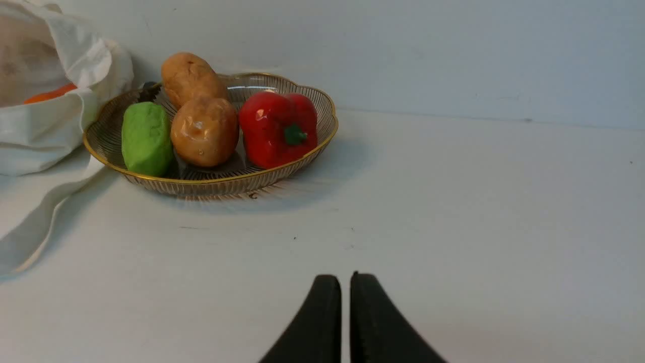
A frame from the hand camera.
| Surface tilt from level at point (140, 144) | 25 degrees |
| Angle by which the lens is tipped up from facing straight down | 56 degrees |
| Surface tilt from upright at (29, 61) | 6 degrees |
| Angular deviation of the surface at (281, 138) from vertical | 16 degrees |
